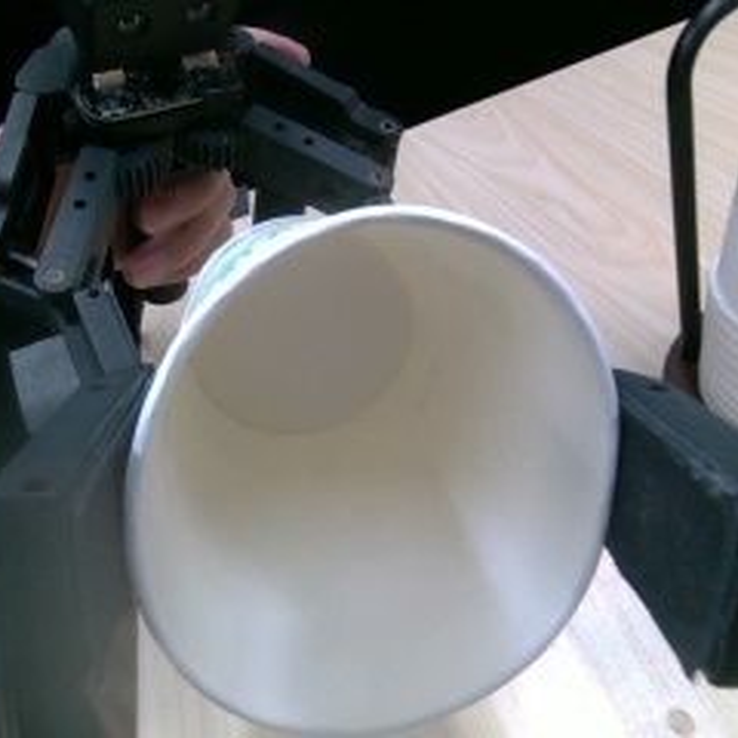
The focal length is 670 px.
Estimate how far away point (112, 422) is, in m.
0.08
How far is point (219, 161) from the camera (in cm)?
20.0
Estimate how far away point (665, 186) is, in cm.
33.7
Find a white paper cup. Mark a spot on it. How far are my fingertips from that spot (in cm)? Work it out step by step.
Where the fingertips would meet: pixel (364, 406), depth ≈ 11.2 cm
White paper cup: pixel (373, 459), depth ≈ 14.3 cm
Ahead = object depth − fingertip depth = 14.3 − 11.2 = 3.1 cm
Right of the fingertips ≈ 0.4 cm
Down from the fingertips ≈ 1.3 cm
Distance = √(ahead² + right² + down²) = √(3.1² + 0.4² + 1.3²) = 3.4 cm
